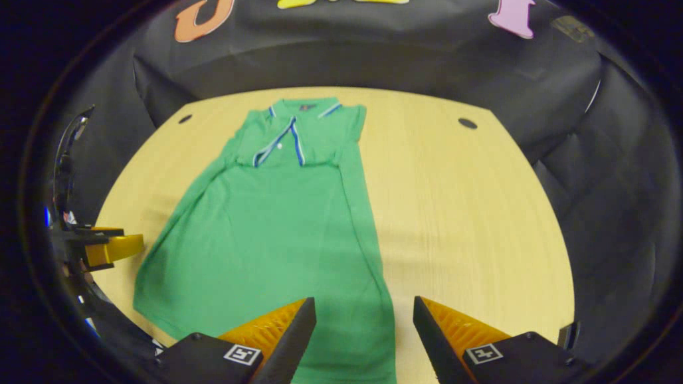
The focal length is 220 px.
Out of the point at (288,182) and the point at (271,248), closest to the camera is the point at (271,248).
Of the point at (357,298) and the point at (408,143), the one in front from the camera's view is the point at (357,298).
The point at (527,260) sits 208 mm from the camera.
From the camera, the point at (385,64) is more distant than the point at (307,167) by 163 mm.
